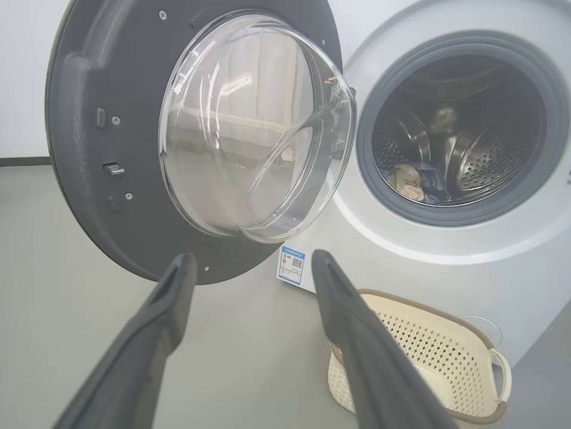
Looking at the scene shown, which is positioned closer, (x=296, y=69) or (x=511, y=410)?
(x=296, y=69)

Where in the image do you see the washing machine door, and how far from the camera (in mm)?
(84, 149), 229 mm

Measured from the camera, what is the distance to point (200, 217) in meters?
0.33

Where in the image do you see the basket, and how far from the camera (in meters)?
(435, 345), 0.619 meters

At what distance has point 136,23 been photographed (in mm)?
223

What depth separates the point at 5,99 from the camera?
1.22m

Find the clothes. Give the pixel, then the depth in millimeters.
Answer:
[417,182], 716 millimeters

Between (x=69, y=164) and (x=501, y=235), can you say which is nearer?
(x=69, y=164)

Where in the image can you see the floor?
(0, 310)

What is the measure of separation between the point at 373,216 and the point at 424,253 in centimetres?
12.4

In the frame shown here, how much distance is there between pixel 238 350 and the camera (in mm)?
635

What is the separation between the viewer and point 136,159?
266 mm

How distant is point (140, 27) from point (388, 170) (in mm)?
660

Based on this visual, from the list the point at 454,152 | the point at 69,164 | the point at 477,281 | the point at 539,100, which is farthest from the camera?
the point at 454,152

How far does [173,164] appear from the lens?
11.50 inches

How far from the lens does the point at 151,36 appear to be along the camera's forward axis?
0.774ft

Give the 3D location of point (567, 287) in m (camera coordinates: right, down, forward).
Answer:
(0.483, 0.125, 0.516)

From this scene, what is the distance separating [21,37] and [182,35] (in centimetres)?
148.5

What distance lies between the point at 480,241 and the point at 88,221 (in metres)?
0.62

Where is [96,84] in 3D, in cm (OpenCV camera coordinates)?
(-15.3, -10.5, 21.8)

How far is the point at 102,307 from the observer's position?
0.69m
